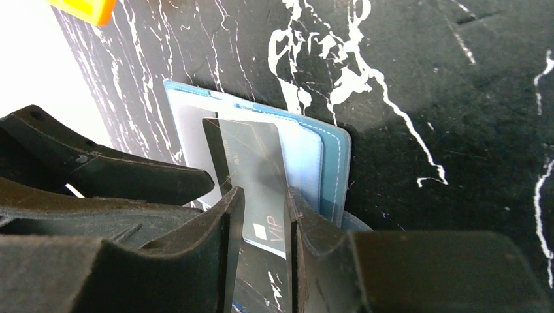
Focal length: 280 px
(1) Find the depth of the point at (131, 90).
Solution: 32.1 cm
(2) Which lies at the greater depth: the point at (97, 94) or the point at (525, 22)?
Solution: the point at (97, 94)
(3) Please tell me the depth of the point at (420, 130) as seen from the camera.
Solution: 9.2 cm
